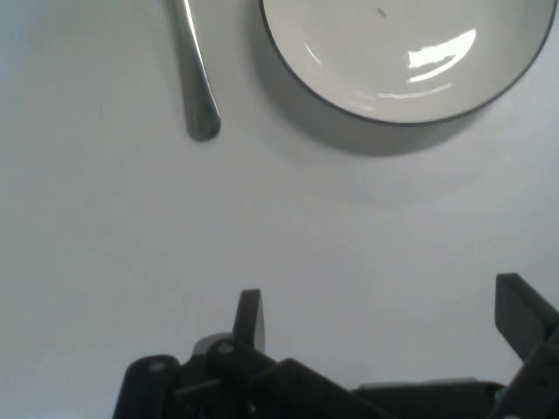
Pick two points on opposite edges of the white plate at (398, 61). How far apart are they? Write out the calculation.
True span ~ 15.3 cm
Opposite edges: (284, 61), (533, 61)
Span in pixels = 533 - 284 = 249 px
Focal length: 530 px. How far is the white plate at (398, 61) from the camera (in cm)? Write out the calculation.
Distance = focal length * true span / span in pixels = 530 * 15.3 / 249 = 32.6 cm
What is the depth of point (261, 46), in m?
0.361
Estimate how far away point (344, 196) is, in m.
0.348
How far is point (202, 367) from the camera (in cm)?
12.6
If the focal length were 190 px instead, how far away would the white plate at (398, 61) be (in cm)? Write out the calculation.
Distance = focal length * true span / span in pixels = 190 * 15.3 / 249 = 11.7 cm
